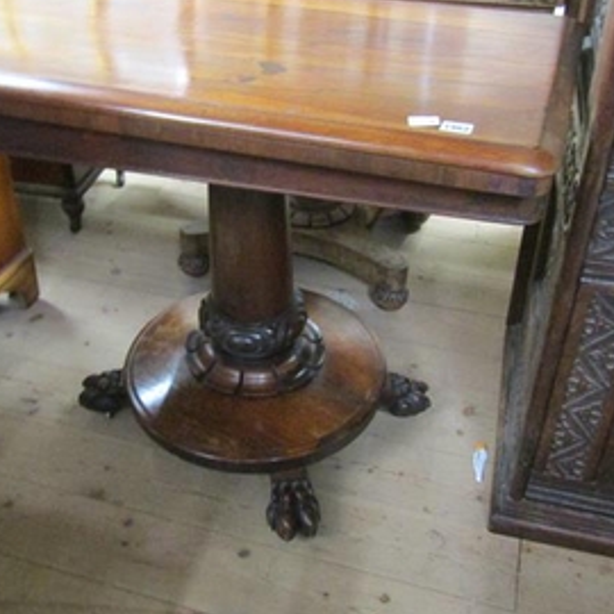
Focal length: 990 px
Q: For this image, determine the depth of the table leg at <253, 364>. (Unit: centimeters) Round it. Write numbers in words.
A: One hundred sixty-six centimetres
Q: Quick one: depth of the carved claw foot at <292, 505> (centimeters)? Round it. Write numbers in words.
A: One hundred fifty-eight centimetres
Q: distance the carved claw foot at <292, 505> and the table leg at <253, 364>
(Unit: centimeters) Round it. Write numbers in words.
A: Twenty-four centimetres
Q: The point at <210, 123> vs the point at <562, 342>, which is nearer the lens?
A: The point at <210, 123>
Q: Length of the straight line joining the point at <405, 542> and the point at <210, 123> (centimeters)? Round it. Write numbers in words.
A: Eighty-one centimetres
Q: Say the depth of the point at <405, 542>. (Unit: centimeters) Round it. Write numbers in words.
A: One hundred fifty-eight centimetres
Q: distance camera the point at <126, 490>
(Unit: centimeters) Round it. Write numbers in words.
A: One hundred sixty-seven centimetres
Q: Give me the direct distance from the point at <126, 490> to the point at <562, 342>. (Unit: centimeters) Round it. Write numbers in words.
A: Seventy-six centimetres
